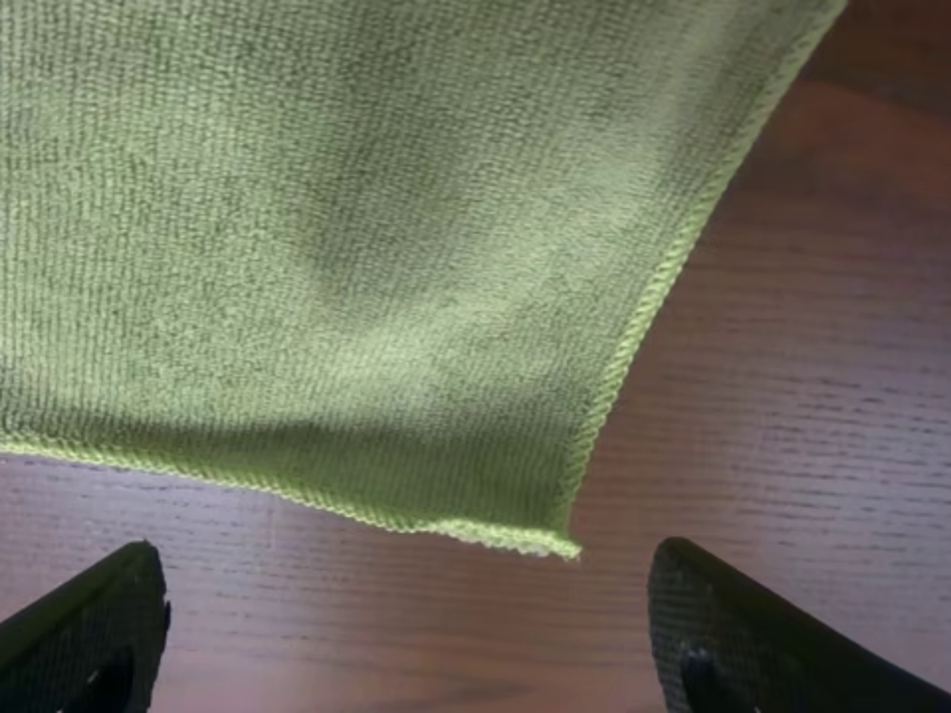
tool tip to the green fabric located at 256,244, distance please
72 millimetres.
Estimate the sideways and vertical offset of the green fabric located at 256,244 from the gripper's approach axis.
Left: 29 millimetres, up: 38 millimetres.
